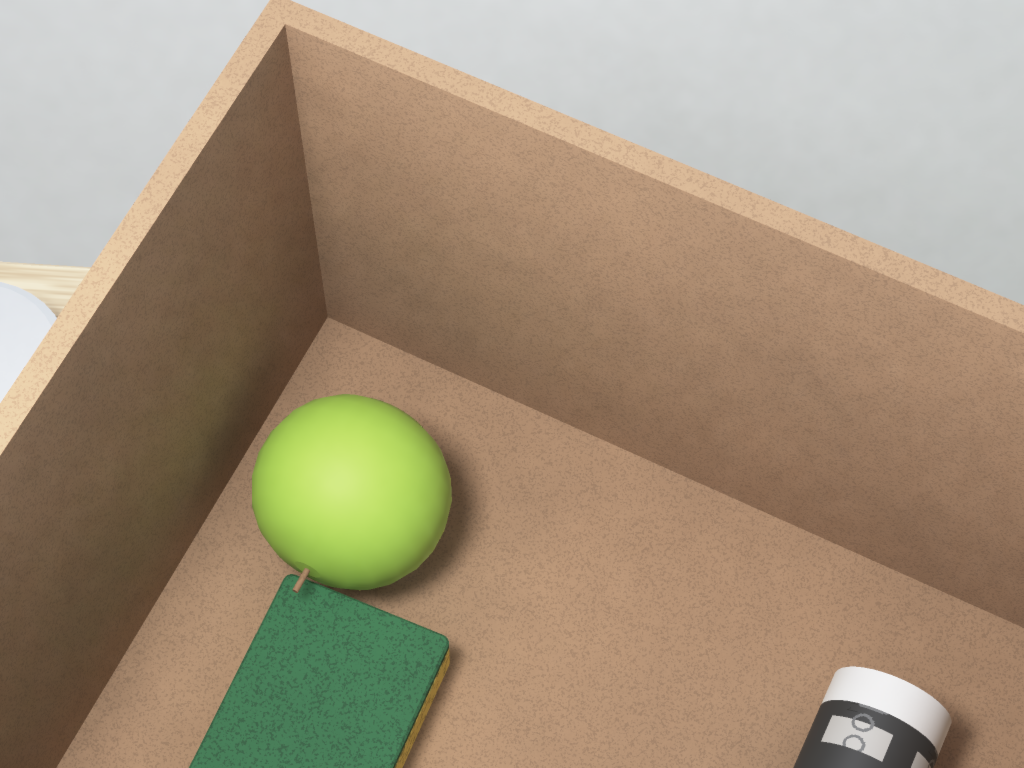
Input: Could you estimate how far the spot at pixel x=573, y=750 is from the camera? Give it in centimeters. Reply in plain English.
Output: The camera is separated from the spot at pixel x=573, y=750 by 82.4cm.
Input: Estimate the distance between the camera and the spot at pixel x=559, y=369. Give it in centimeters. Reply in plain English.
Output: From the lens, the spot at pixel x=559, y=369 is about 84.5cm away.
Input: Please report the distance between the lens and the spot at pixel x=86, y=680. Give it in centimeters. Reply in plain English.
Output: In this image, the depth of the spot at pixel x=86, y=680 is roughly 80.8cm.
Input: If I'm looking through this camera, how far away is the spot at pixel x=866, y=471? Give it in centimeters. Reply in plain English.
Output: The estimated depth of the spot at pixel x=866, y=471 from the camera is 79.6cm.
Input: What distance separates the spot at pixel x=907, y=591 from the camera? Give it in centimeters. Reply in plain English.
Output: From the viewpoint of this photo, the spot at pixel x=907, y=591 is 85.5cm away.
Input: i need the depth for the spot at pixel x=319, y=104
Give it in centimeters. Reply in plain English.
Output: The camera is separated from the spot at pixel x=319, y=104 by 75.1cm.
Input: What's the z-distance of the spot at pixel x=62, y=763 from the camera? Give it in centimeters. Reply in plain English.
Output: The distance from the camera to the spot at pixel x=62, y=763 is 81.9cm.
